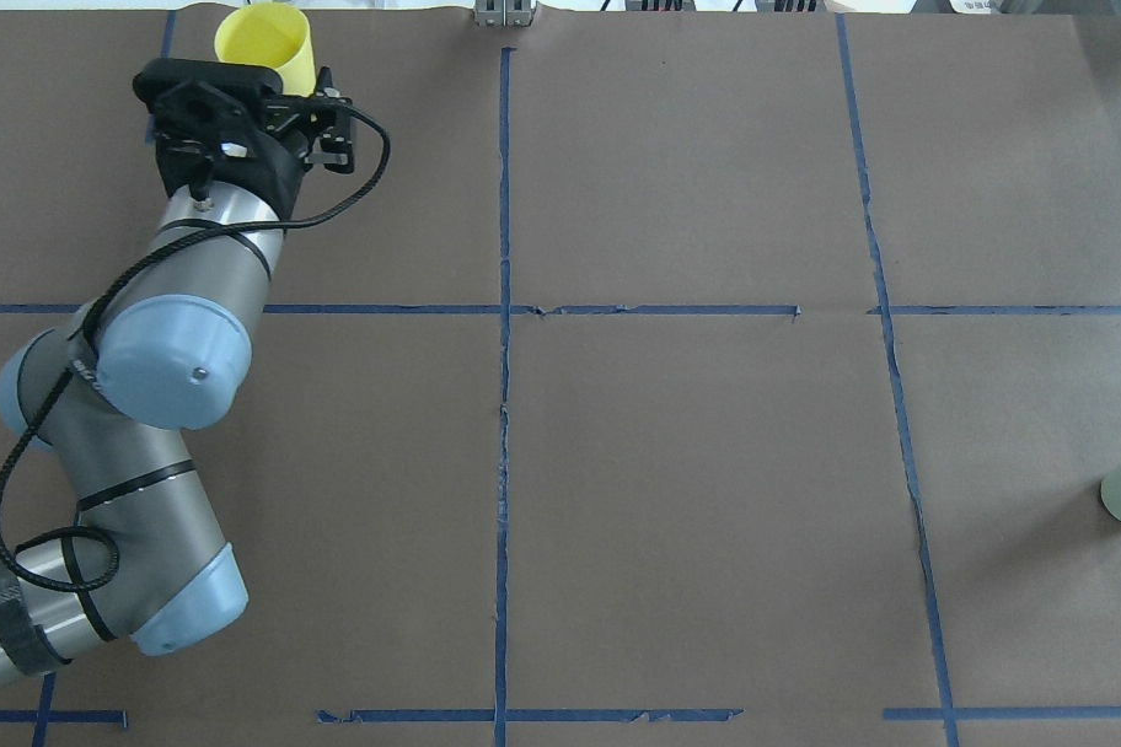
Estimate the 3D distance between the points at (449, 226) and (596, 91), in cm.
24.5
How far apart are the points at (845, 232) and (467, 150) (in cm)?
42.5
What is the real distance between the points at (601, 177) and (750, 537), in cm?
42.5
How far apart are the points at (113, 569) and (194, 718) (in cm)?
28.4
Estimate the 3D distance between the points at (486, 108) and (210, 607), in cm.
66.2
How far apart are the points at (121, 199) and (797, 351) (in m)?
0.743
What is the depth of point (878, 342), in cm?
88.9
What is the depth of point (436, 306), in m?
0.900
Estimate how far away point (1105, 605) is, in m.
0.792
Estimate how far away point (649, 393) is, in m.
0.865
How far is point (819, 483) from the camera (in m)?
0.832
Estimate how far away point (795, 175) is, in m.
0.961
